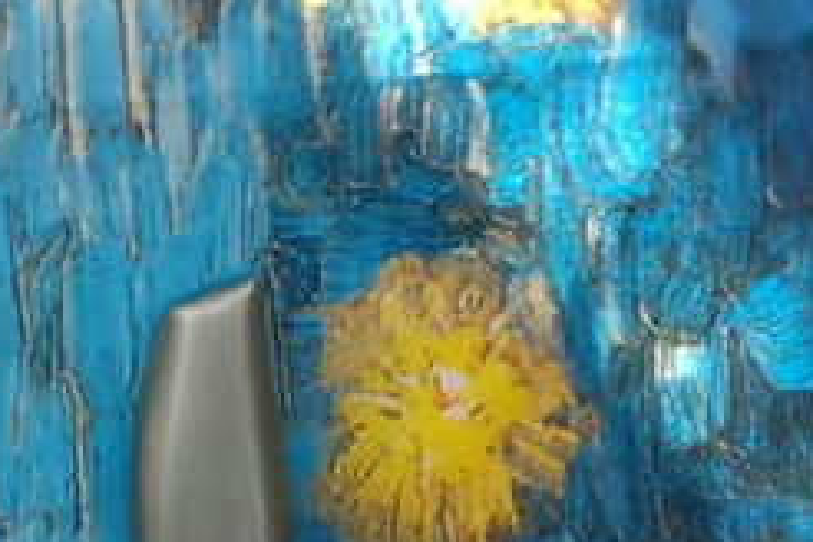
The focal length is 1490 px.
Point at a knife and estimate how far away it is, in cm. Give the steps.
Position in the image: (219, 517)
Edge pixels: (135, 522), (287, 511)
Apparent span = sqrt((287 - 135)**2 + (522 - 511)**2) = 152 px
Physical span ~ 3.2 cm
Distance from the camera = focal length * physical span / apparent span = 1490 * 3.2 / 152 = 31.4 cm
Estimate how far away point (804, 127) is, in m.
0.31
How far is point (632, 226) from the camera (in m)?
0.32
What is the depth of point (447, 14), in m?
0.31
